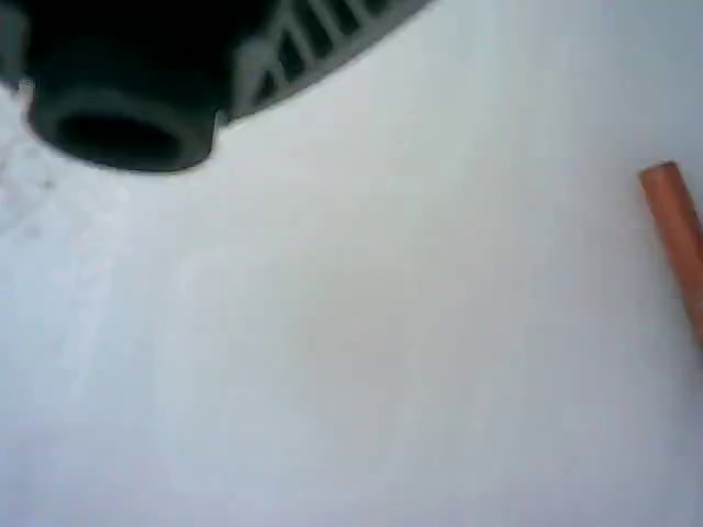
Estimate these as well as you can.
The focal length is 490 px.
Query: camera to point (167, 223) distance pls
[A] 41 mm [B] 74 mm [C] 133 mm [D] 241 mm
Result: D
Query: Q: distance between point (662, 466) and point (98, 424)?
[A] 175 mm [B] 262 mm [C] 117 mm
Result: B
Query: Depth estimate for point (662, 466), please.
[A] 366 mm [B] 231 mm
Result: B
Query: Depth of point (68, 388) from the viewer?
[A] 109 mm [B] 231 mm
Result: B
Query: What's the distance from my viewpoint to point (98, 424)?
[A] 475 mm [B] 985 mm [C] 229 mm [D] 2044 mm
Result: C
Query: Under 400 mm from the camera, point (81, 272)?
[A] Yes [B] No
Result: A
Query: Guess how far point (103, 244) is from the lens.
[A] 240 mm [B] 593 mm [C] 377 mm
Result: A
